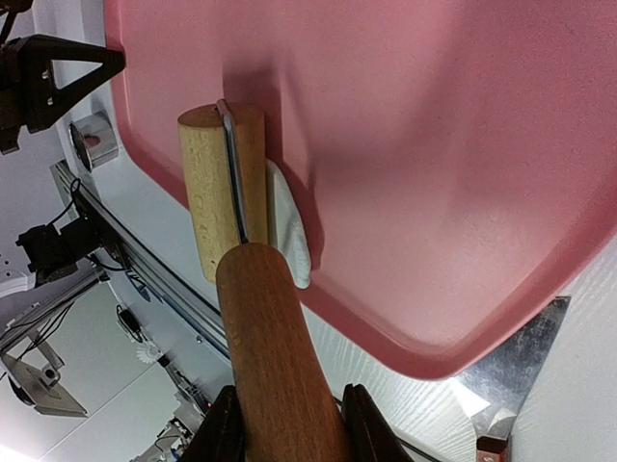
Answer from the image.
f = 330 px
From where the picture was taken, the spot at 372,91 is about 111 millimetres away.
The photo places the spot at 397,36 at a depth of 93 millimetres.
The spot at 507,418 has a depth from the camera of 153 millimetres.
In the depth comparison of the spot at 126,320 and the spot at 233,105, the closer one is the spot at 233,105.
